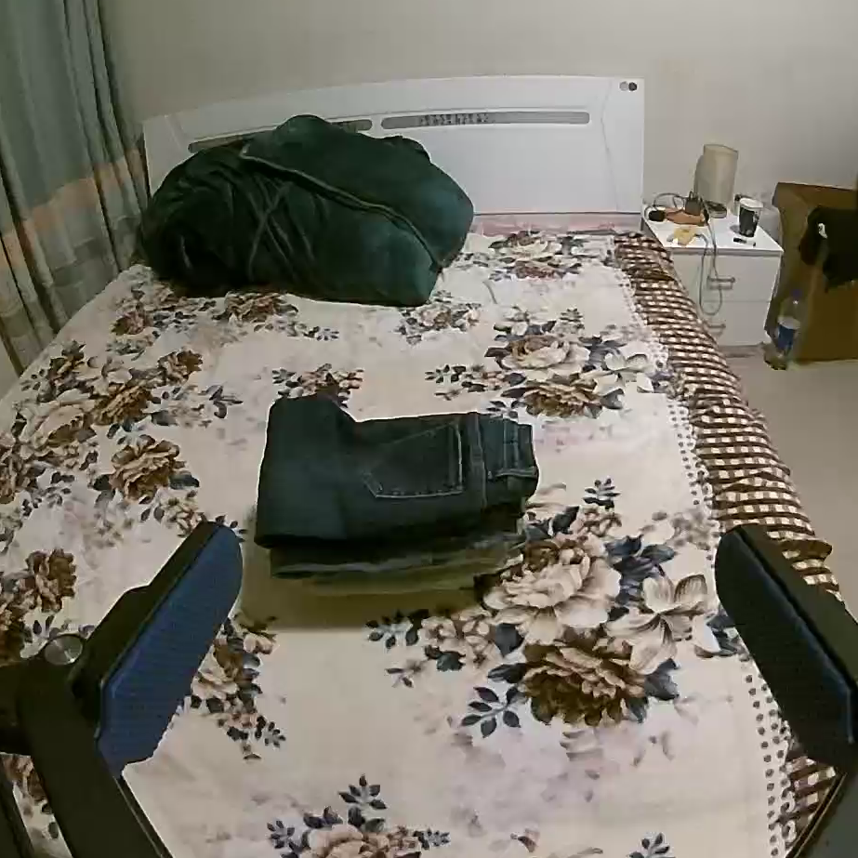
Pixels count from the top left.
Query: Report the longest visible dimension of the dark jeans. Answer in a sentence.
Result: The maximum extent of the dark jeans is roughly 31 cm.
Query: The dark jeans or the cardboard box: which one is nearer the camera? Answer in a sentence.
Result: From the camera's viewpoint, the closer of the dark jeans and the cardboard box is the dark jeans.
